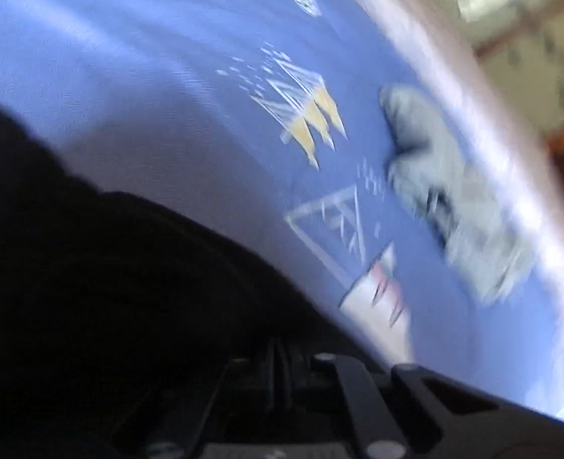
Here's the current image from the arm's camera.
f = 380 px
Q1. Depth reading at the spot at (176,113)? [cm] Round it.
A1. 20 centimetres

Q2. Where along the depth axis is the spot at (462,70), counting from the camera? [cm] Round it.
A2. 85 centimetres

Q3. the camera and the spot at (286,130) more than 20 centimetres apart? (yes/no)
A3. Yes

Q4. What distance separates the spot at (500,267) from the camera? [cm] Round it.
A4. 40 centimetres

Q5. How far apart are the spot at (283,151) and the spot at (176,113) in real space, point to point? [cm] Round it.
A5. 8 centimetres

Q6. Range to the spot at (1,102)? [cm] Round it.
A6. 13 centimetres

Q7. how about the spot at (502,279), is it farther than 28 centimetres from the camera
(yes/no)
A7. Yes

Q8. For this image, determine the depth of the spot at (283,151). [cm] Round it.
A8. 26 centimetres

